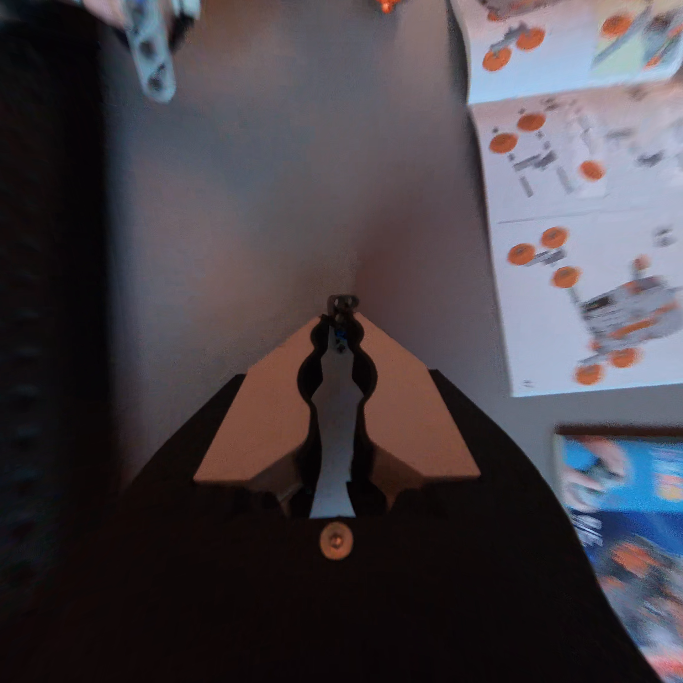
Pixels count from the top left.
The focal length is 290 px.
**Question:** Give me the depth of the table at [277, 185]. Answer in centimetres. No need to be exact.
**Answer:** approx. 19 centimetres

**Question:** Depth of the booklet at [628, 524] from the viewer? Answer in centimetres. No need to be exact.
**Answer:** approx. 15 centimetres

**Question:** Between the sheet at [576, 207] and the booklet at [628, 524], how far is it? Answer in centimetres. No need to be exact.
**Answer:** approx. 17 centimetres

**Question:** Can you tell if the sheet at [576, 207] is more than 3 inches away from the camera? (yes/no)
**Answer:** yes

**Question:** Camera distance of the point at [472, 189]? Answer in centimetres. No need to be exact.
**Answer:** approx. 18 centimetres

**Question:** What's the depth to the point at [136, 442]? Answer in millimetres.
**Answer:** approx. 170 millimetres

